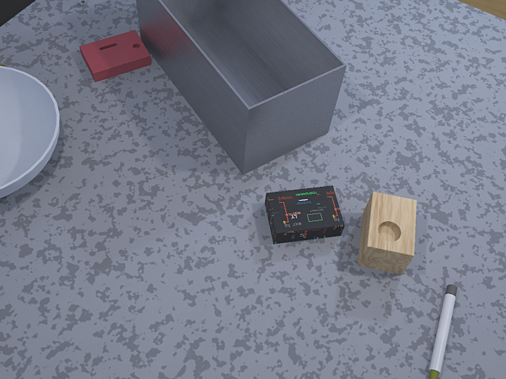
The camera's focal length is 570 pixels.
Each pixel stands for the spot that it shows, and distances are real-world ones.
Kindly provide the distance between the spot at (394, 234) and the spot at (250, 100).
10.4 inches

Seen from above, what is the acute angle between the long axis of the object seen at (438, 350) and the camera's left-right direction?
69°

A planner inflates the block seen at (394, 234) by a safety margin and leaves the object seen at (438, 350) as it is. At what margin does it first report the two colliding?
1.9 inches

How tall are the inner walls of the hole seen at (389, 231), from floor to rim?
0.3 inches

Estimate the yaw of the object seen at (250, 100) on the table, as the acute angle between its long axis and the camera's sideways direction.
57°

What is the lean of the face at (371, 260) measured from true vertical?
0°

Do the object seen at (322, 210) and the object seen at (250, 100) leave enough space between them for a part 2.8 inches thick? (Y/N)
N

